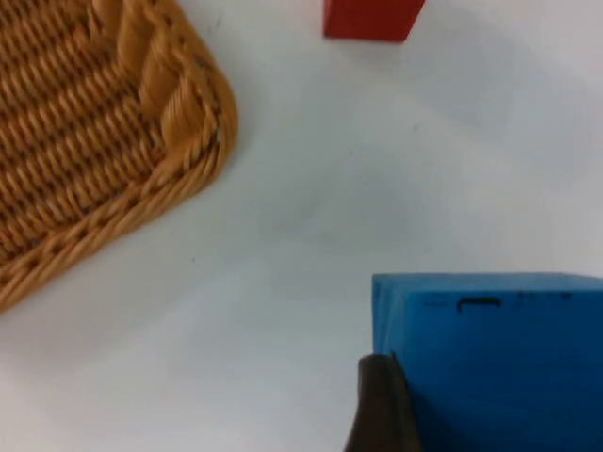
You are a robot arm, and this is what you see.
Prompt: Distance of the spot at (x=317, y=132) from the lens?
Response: 32.3 cm

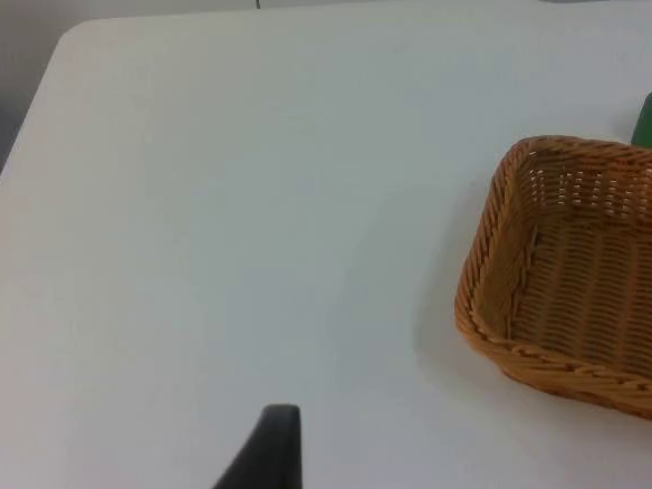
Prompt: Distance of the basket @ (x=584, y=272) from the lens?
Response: 47.9 cm

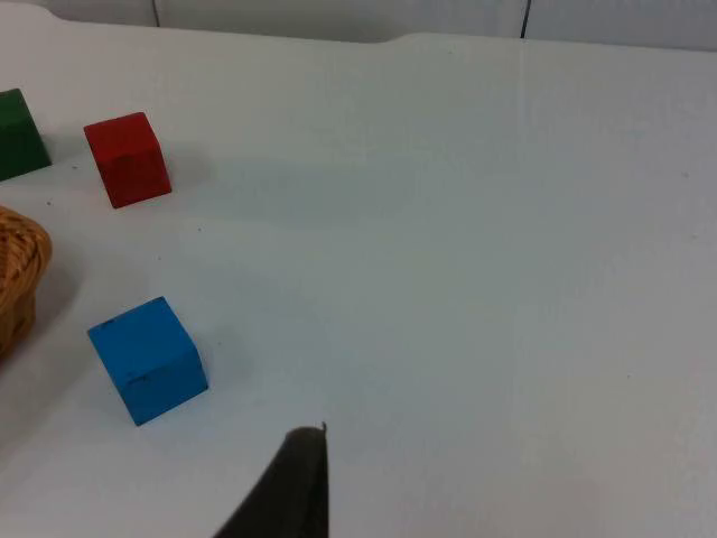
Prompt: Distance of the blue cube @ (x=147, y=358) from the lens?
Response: 40.2 cm

